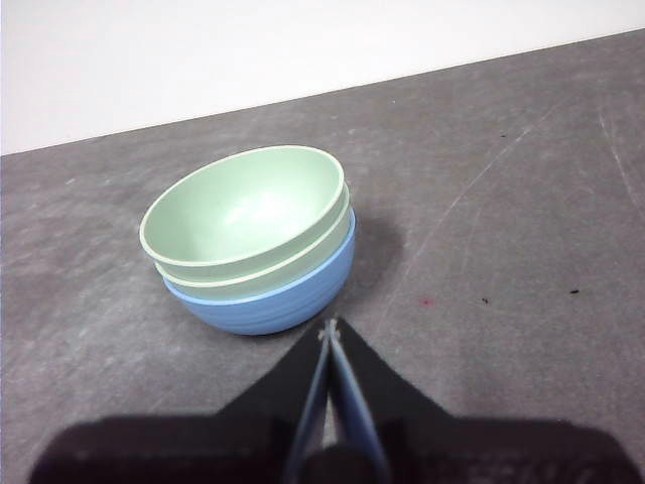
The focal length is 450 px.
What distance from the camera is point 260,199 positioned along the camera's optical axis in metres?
0.36

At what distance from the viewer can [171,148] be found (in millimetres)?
682

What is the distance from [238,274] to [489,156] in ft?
0.98

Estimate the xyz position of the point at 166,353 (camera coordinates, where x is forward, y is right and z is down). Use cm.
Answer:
(32.2, -11.6, 8.0)

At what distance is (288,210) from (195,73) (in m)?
0.49

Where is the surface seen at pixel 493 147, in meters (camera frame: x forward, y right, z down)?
(0.456, 0.163, -0.093)

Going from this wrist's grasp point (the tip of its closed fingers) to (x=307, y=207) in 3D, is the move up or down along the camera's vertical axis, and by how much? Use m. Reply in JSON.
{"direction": "up", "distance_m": 0.051}

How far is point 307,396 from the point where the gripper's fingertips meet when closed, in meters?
0.05

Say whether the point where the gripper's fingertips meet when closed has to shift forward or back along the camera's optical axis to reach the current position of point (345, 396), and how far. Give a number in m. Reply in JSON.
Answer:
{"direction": "back", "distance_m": 0.034}

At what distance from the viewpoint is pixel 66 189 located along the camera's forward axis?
2.108 feet

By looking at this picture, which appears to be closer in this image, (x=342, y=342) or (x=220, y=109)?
(x=342, y=342)

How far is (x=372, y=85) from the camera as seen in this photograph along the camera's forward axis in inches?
28.30

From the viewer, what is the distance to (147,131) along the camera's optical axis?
787mm

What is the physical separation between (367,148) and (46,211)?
418 millimetres

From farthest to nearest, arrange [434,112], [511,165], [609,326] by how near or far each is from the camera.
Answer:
[434,112], [511,165], [609,326]

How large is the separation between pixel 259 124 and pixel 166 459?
67.0cm

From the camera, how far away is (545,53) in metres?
0.65

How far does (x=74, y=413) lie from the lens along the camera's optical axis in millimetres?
295

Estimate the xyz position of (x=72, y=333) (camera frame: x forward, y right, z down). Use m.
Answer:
(0.364, -0.206, 0.074)

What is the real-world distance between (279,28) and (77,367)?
21.53 inches

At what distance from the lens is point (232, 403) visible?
0.275 ft

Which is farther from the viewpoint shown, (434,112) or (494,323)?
(434,112)

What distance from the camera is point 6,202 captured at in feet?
2.15

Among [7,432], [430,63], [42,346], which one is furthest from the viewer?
[430,63]

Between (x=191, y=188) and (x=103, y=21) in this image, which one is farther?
(x=103, y=21)

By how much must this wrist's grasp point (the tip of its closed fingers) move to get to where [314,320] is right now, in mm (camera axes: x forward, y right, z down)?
(182, -11, 30)

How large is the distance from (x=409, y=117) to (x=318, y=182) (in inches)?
11.51
